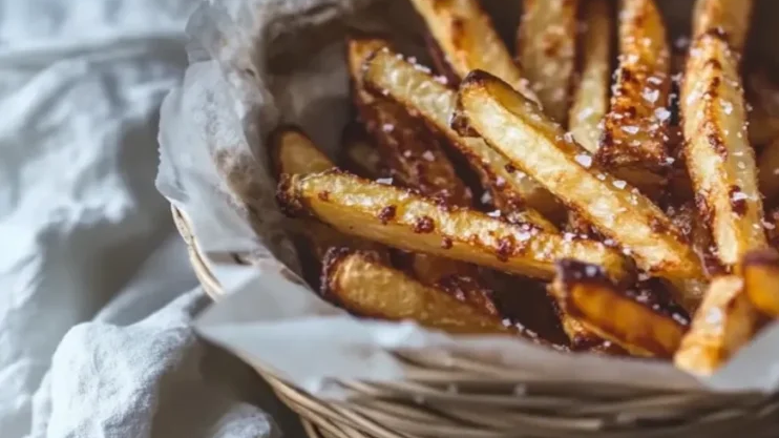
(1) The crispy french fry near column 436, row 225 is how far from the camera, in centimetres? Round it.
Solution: 43
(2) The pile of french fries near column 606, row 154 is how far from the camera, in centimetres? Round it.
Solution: 44
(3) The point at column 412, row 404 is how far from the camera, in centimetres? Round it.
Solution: 40
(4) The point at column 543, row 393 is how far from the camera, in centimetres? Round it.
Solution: 39
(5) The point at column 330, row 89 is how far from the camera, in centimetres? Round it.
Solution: 52
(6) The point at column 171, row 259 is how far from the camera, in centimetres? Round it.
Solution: 52
